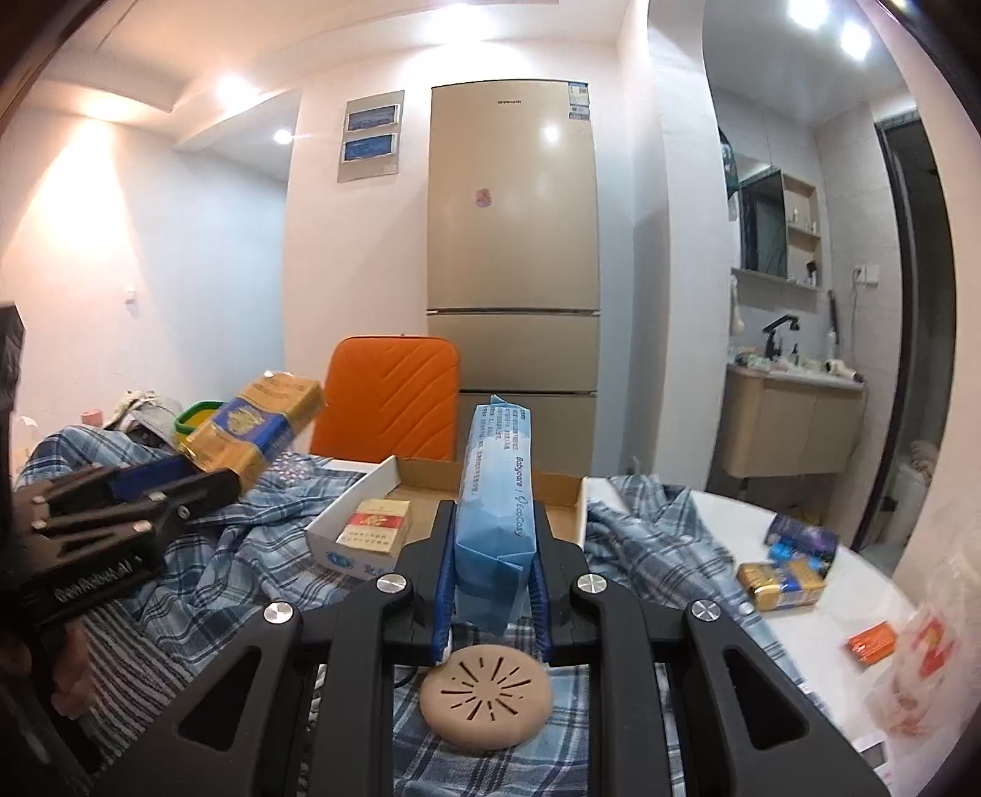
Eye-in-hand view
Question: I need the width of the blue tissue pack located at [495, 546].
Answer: 0.020 metres.

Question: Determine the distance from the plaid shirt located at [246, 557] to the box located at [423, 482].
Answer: 0.235 metres.

